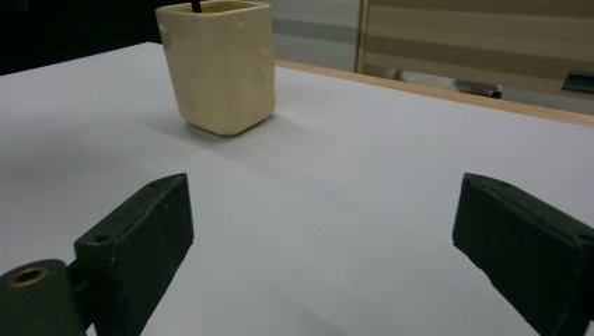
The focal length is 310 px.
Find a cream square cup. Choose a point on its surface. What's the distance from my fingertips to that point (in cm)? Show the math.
Where the fingertips would meet: pixel (320, 185), depth ≈ 11.2 cm
Cream square cup: pixel (217, 39), depth ≈ 23.8 cm
Ahead = object depth − fingertip depth = 23.8 − 11.2 = 12.6 cm
Right of the fingertips ≈ -7.1 cm
Down from the fingertips ≈ -10.7 cm
Distance = √(ahead² + right² + down²) = √(12.6² + (-7.1)² + (-10.7)²) = 18.0 cm
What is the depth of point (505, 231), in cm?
7.9
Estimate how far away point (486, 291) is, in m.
0.157
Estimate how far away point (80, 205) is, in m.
0.218
